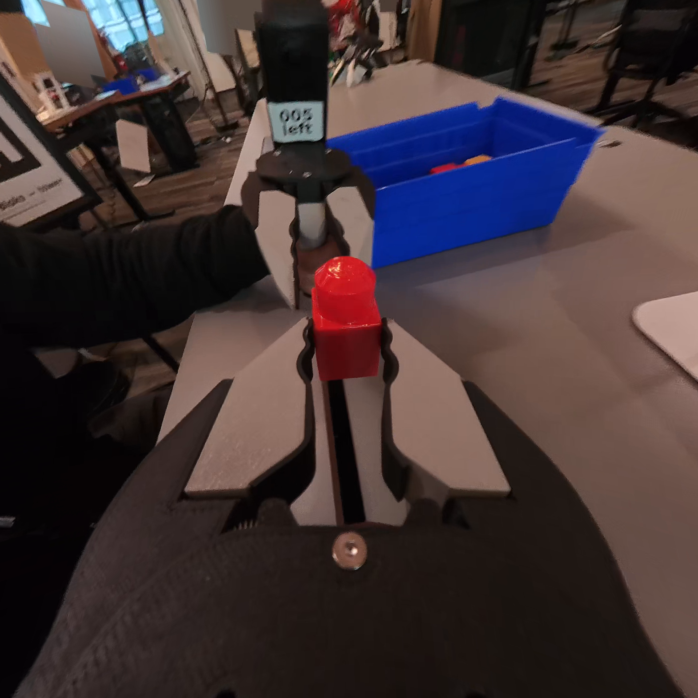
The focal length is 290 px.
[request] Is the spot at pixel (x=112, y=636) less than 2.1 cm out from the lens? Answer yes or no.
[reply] No.
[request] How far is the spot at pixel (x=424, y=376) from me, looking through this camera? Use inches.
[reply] Depth: 3.8 in.
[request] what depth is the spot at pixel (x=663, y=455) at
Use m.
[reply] About 0.197 m.
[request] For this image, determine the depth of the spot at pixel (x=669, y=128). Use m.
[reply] It's about 1.993 m away.
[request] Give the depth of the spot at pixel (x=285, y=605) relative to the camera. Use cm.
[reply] Close to 4.3 cm.
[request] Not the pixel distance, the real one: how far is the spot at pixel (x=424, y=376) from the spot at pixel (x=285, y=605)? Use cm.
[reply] Roughly 6.9 cm in a straight line.
